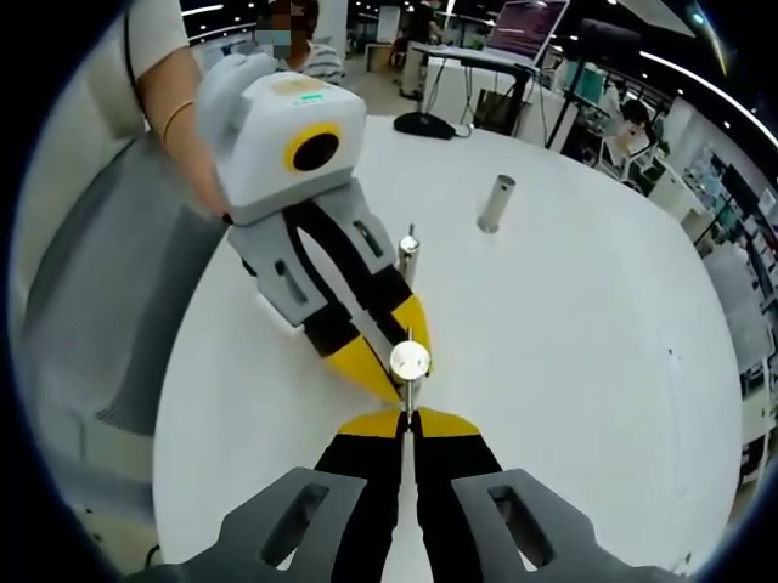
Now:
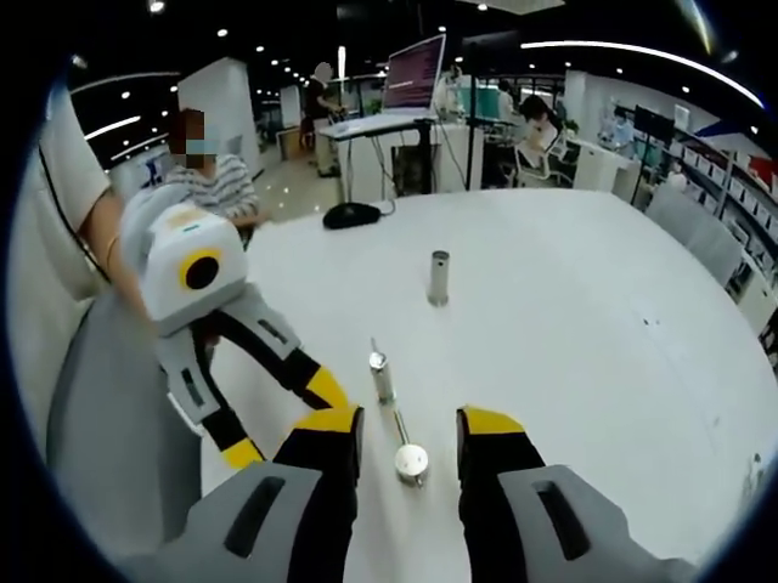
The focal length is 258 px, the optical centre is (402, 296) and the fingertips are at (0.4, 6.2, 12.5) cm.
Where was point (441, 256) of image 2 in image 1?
[507, 181]
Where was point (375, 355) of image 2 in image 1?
[409, 238]
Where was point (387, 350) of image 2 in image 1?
[422, 239]
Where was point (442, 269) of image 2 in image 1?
[504, 194]
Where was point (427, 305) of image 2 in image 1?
[474, 226]
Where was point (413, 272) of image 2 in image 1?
[471, 193]
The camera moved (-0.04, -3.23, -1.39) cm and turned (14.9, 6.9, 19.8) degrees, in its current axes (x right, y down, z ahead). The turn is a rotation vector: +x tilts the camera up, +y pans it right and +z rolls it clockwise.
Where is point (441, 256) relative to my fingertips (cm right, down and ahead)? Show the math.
Same point in image 1: (507, 181)
Lens distortion: too large to triangulate
Estimated depth ~ 26.6 cm
Right of the camera ~ 4.2 cm
Down from the camera ~ -4.2 cm
From the fingertips = (right, down, depth) - fingertips = (4.2, -4.2, 26.6) - (0.4, 6.2, 12.5) = (3.8, -10.4, 14.1) cm
Is that point where the fingertips would close? no
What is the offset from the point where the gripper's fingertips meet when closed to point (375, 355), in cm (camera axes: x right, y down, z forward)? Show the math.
Same point in image 1: (409, 238)
Lens distortion: small
Without the rotation = (409, 238) rotated by (-14.9, -6.9, -19.8) degrees = (370, 311)
Parallax in y = 311 - 355 = -44 px
Pixels from centre = 311 - 296 = 15 px
Depth = (focal length * move down - pixels from centre * move ahead) / parallax = (258 * (-3.23) - 15 * (-1.39)) / (-44) = (-833.34 - (-20.85)) / (-44) = -812.49 / (-44) = 18.5 cm
Right of the camera = (x - centre x) * depth / focal length = (375 - 402) * 18.5 / 258 = -1.9 cm
Down from the camera = (y - centre y) * depth / focal length = (355 - 296) * 18.5 / 258 = 4.2 cm
From the fingertips = (right, down, depth) - fingertips = (-1.9, 4.2, 18.5) - (0.4, 6.2, 12.5) = (-2.3, -2.0, 6.0) cm
Is that point where the fingertips would close? no
